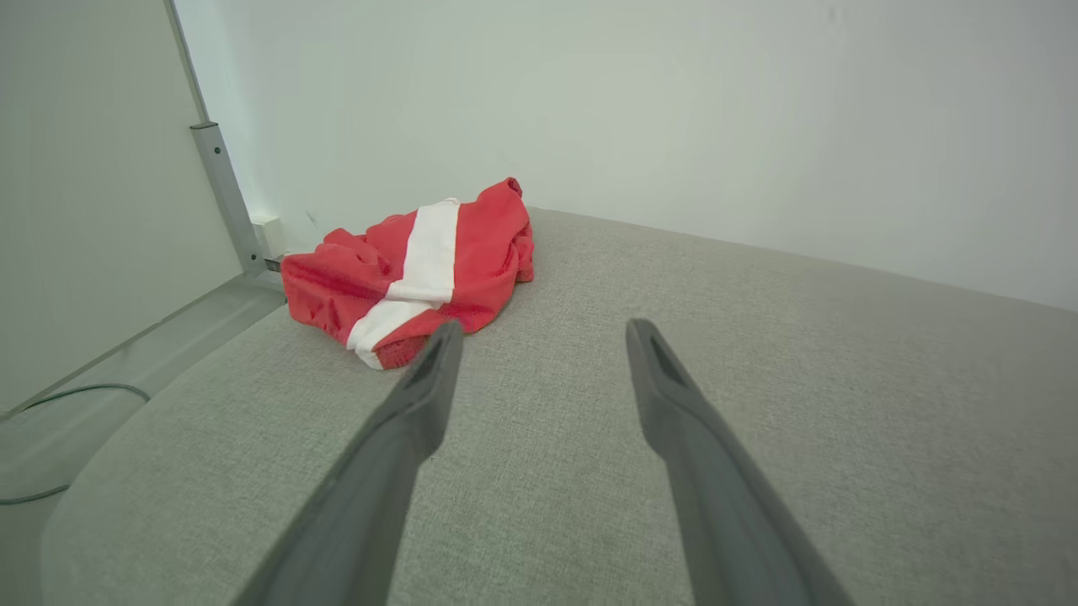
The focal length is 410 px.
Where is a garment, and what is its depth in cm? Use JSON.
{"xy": [420, 261], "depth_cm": 31.4}
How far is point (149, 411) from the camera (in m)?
0.243
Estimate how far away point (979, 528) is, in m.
0.183
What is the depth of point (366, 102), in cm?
69.5
